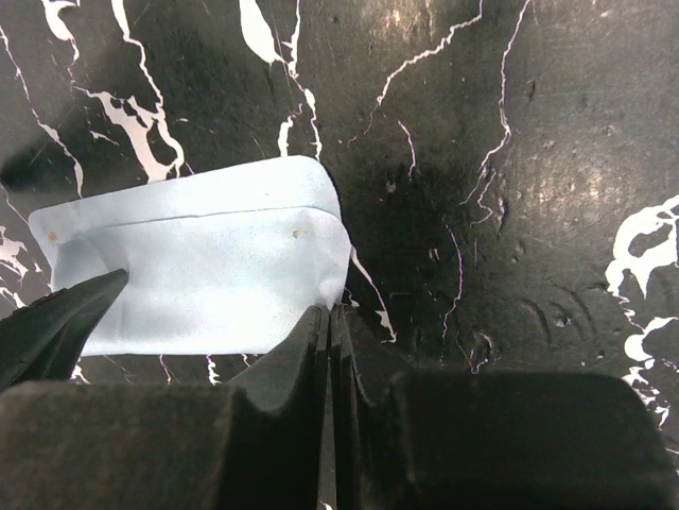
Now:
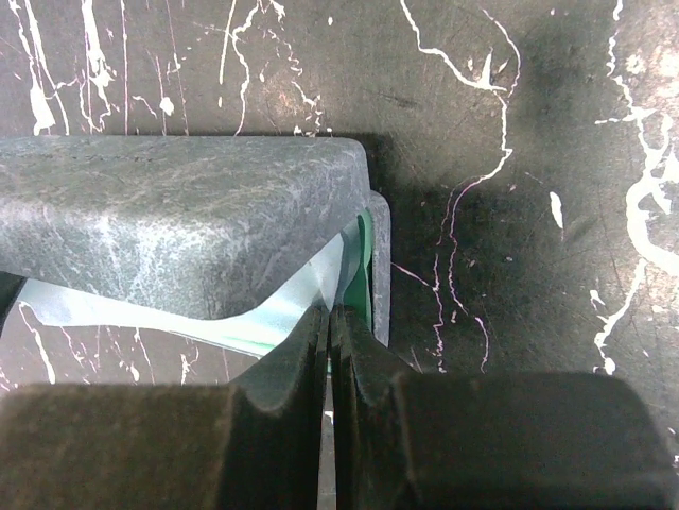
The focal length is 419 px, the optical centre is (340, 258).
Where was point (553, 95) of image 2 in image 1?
out of view
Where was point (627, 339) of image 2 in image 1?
out of view
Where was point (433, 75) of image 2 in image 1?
out of view
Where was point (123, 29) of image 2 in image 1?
out of view
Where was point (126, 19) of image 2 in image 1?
out of view
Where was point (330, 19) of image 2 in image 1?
out of view
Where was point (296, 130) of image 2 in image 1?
out of view
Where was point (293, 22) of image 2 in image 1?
out of view
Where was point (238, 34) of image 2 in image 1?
out of view
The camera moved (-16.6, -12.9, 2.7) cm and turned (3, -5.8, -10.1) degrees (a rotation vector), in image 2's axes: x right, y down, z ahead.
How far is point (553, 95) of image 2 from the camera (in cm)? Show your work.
Match in image 1: out of view, so can't triangulate
Depth by eye ≈ 10.7 cm
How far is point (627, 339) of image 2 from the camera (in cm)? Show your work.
Match in image 1: out of view, so can't triangulate
Depth by eye ≈ 11.9 cm
